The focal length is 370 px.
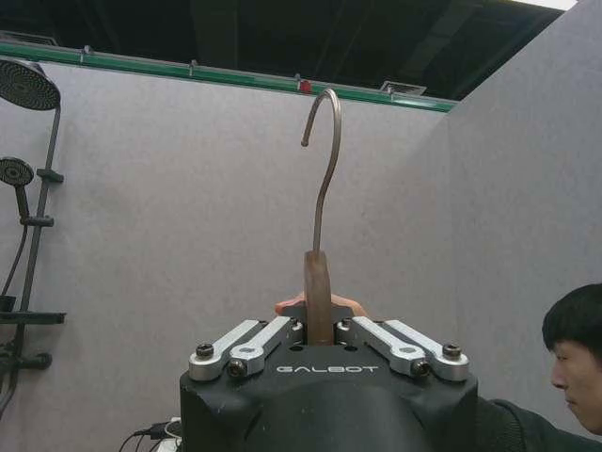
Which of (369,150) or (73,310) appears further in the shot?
(369,150)

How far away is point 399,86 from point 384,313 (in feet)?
10.631

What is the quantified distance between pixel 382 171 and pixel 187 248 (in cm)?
97.4

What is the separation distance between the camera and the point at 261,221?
1.629m

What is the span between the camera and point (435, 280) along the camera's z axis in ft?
5.664

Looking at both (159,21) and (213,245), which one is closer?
(213,245)

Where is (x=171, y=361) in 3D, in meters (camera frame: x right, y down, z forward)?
(-0.494, 0.533, 1.457)

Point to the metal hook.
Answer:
[336,141]

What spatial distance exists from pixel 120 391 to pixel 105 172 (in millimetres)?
885

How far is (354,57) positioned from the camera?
4.208m

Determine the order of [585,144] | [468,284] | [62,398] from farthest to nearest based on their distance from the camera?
1. [468,284]
2. [62,398]
3. [585,144]

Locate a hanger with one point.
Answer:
(320, 300)

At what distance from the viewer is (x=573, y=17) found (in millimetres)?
1201

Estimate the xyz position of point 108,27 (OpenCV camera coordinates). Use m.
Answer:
(-1.985, -2.120, 3.869)

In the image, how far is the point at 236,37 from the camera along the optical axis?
3.348 metres

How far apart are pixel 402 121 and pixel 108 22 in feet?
11.623

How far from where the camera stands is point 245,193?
1.639m

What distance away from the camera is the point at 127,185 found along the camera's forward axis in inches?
61.22

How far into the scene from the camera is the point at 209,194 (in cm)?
161.1
